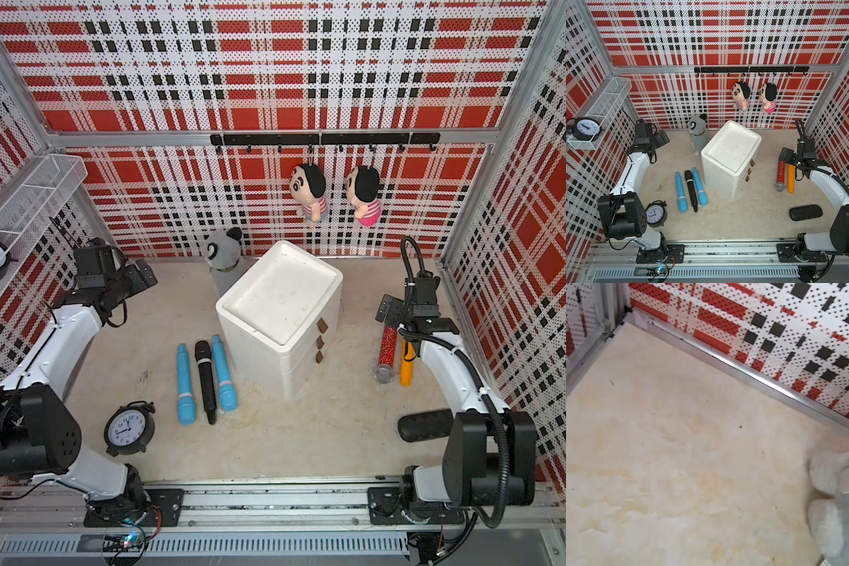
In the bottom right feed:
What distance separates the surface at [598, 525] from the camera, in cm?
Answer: 30.5cm
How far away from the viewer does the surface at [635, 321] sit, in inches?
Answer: 18.0in
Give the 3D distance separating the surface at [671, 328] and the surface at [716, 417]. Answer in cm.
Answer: 18.0cm
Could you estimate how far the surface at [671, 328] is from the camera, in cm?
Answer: 47.8cm
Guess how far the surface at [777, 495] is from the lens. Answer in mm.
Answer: 368mm
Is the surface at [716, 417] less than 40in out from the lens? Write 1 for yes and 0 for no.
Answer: 1
